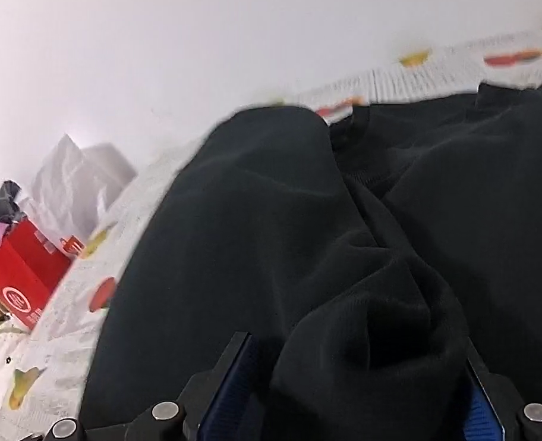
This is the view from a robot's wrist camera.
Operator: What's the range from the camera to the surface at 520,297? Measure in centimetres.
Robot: 11.4 cm
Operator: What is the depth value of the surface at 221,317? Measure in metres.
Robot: 0.151 m
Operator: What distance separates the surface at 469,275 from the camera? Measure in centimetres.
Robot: 13.2 cm
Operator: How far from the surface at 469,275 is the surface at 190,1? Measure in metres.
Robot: 0.584 m
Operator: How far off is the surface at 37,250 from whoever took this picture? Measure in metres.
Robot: 0.707 m
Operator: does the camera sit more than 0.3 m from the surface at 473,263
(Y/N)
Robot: N
